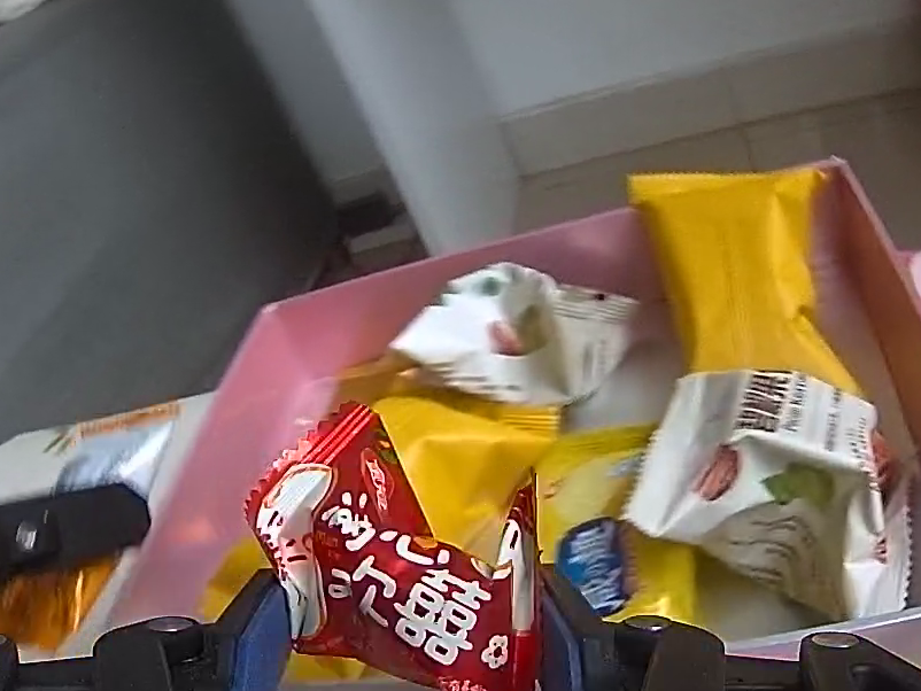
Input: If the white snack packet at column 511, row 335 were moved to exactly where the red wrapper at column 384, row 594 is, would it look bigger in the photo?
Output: yes
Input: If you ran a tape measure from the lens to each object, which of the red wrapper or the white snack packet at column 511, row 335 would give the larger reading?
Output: the white snack packet
